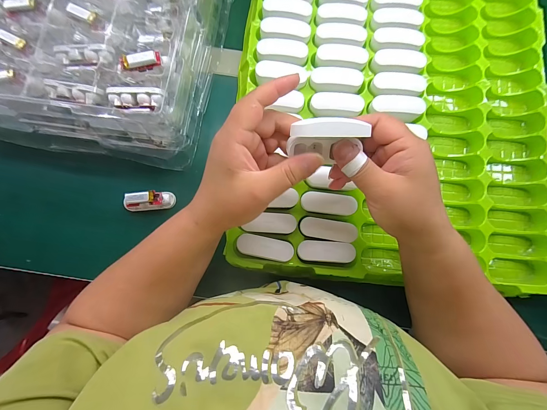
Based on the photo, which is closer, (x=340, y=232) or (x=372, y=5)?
(x=340, y=232)

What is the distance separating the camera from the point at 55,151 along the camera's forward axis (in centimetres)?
35.6

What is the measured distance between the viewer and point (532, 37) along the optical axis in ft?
1.162

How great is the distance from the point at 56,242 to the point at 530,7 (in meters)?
0.706

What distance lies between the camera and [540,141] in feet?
1.097

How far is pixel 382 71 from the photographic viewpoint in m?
0.340

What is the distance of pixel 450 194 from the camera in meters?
0.354

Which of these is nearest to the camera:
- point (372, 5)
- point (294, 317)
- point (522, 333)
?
point (294, 317)

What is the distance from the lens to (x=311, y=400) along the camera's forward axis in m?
0.186

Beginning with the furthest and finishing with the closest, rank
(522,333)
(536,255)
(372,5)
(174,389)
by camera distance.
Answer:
(372,5) → (536,255) → (522,333) → (174,389)

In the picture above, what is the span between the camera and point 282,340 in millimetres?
217

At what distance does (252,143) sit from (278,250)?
133 mm

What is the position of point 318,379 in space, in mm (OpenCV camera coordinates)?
(33, 126, 194)

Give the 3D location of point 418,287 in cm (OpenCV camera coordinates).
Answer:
(14.7, 8.3, 27.0)

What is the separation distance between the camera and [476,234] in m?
0.329

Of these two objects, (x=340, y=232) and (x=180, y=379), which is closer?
(x=180, y=379)

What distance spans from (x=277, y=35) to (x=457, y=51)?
0.249m

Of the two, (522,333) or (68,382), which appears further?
(522,333)

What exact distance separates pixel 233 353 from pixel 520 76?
49.0cm

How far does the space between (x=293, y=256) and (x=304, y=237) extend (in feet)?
0.088

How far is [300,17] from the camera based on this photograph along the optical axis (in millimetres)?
351

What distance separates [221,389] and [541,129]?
46.3 cm

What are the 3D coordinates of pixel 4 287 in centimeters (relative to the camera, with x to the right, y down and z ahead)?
(-47.2, 14.5, 46.8)
